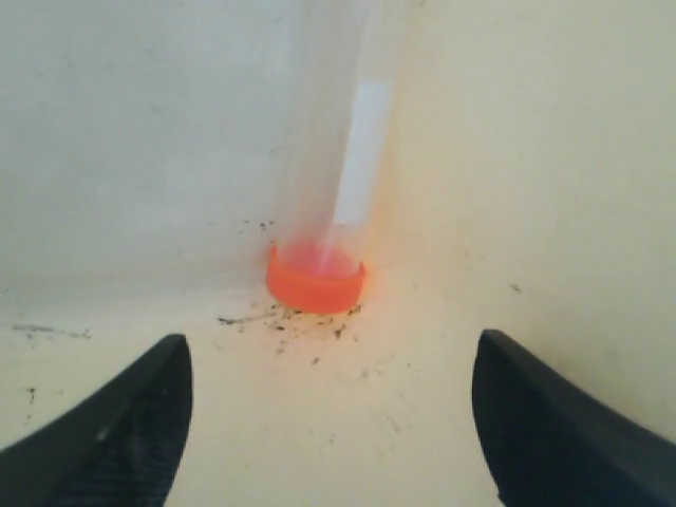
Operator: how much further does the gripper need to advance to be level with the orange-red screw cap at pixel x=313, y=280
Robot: 7.6 centimeters along the approach axis.
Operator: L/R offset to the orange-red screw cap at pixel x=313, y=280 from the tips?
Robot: That's 0.7 centimeters left.
